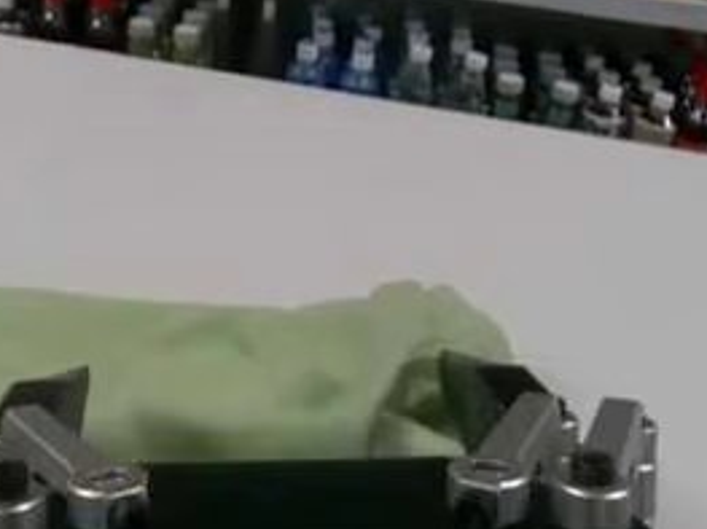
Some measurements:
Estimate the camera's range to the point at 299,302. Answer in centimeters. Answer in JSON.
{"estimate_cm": 38.7}

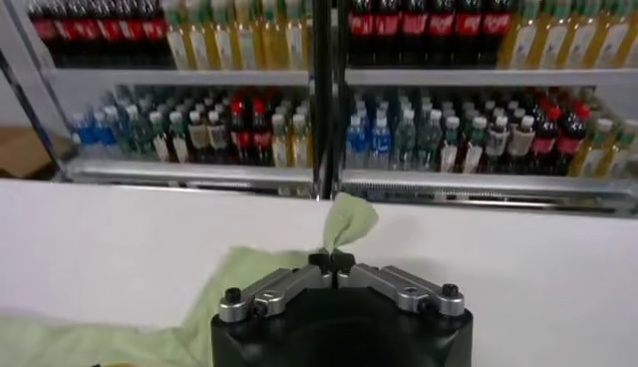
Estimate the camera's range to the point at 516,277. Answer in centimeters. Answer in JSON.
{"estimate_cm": 25.7}

